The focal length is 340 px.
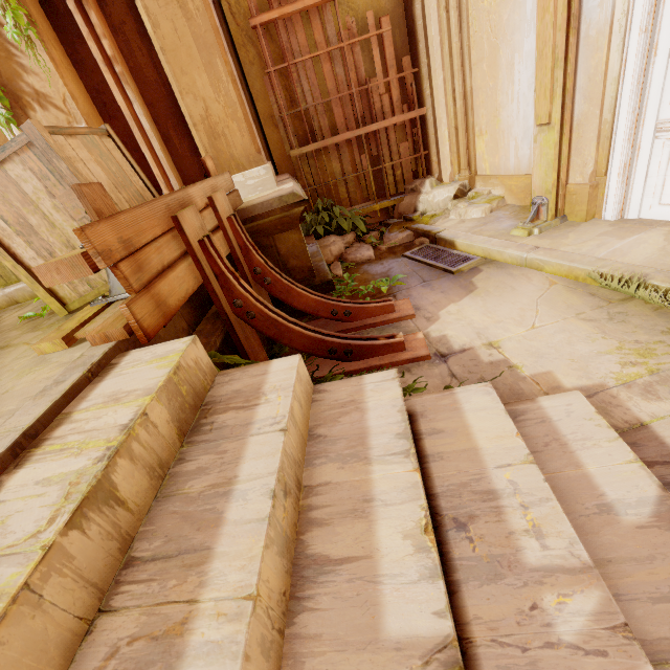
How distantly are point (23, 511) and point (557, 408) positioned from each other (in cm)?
225

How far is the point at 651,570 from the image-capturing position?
1.16 metres

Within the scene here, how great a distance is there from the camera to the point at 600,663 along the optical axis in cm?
89

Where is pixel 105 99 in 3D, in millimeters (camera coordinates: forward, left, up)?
(3734, 2562, 2620)

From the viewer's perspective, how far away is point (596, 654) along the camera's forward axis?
0.91 meters

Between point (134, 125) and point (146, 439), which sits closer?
point (146, 439)

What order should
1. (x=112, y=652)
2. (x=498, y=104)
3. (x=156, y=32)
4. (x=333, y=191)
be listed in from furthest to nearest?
(x=333, y=191) → (x=498, y=104) → (x=156, y=32) → (x=112, y=652)

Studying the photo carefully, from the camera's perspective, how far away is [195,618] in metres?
0.85

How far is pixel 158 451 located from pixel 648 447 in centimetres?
235

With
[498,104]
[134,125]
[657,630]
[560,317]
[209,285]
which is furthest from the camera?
[498,104]

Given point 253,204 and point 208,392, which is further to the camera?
point 253,204

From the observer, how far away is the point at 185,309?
2.46 m

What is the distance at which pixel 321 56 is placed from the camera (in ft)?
16.1

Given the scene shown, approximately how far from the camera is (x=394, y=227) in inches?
217

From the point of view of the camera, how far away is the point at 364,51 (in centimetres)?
493

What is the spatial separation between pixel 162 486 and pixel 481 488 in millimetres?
1243

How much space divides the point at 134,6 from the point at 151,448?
4.55 meters

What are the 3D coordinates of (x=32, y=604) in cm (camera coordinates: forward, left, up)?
(79, 71, -64)

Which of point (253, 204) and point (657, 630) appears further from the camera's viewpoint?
point (253, 204)

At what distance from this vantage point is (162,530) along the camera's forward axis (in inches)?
42.9

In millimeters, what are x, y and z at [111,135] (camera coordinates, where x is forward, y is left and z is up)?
(2635, 1758, 1569)

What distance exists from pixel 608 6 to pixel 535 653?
15.3ft

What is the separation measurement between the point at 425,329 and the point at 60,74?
441 centimetres
